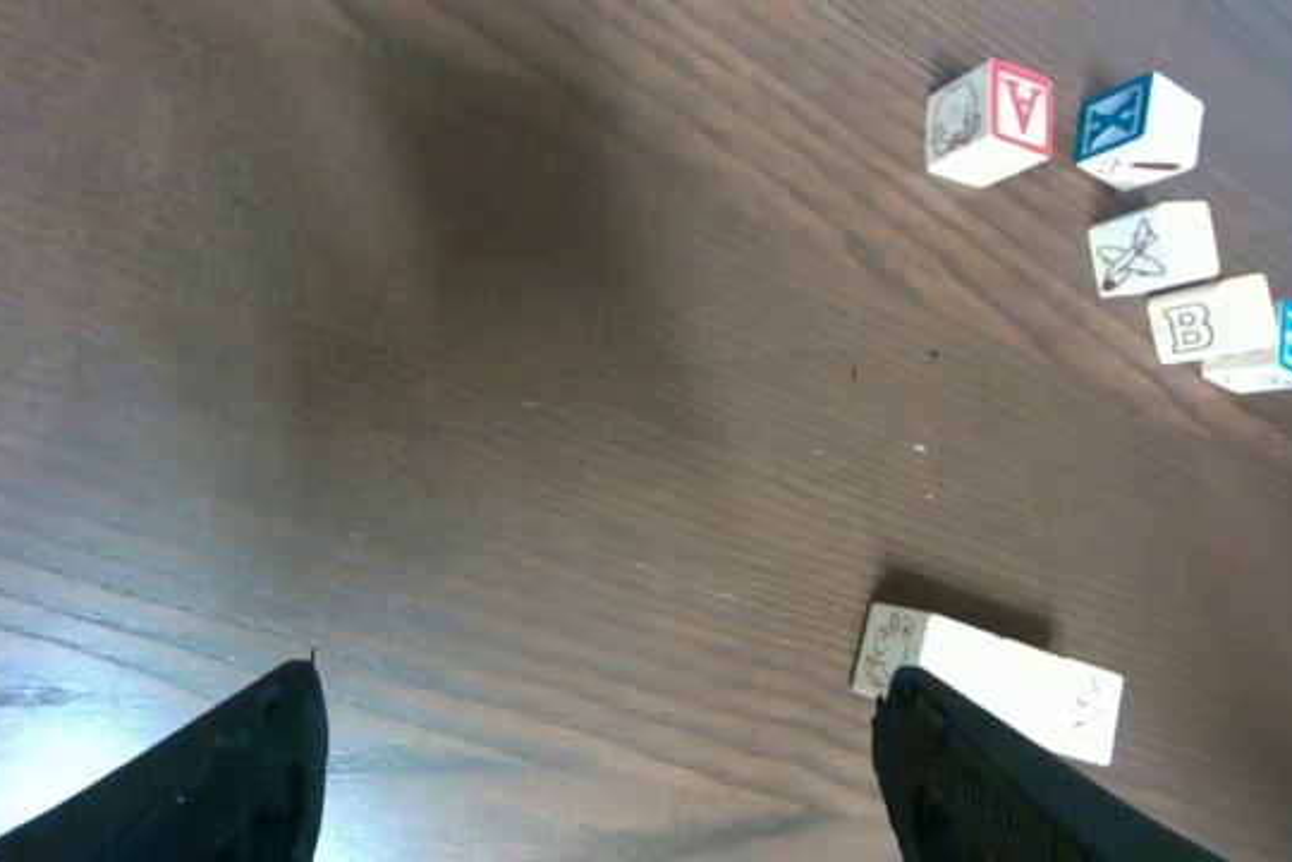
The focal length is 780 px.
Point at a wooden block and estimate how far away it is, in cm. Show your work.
Position in the image: (1046, 693)
Endpoints: (862, 643), (1116, 720)
Span in the image = √((1116 - 862)² + (720 - 643)²) = 265 px
Actual span ≈ 9.1 cm
Depth = focal length · actual span / span in the image = 780 · 9.1 / 265 = 26.8 cm
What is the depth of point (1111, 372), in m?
0.319
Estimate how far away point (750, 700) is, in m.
0.244
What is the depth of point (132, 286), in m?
0.189
